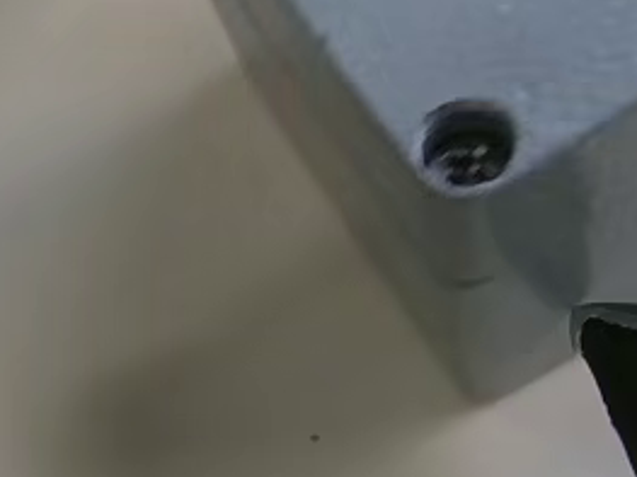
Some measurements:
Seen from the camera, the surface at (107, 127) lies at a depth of 13.9 centimeters.
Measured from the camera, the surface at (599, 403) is 10.9 centimeters away.
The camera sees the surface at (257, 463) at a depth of 11.4 centimeters.
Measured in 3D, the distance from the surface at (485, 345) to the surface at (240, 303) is 3.9 centimeters.
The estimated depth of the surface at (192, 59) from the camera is 14.2 centimeters.
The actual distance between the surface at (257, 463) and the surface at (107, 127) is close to 5.6 centimeters.
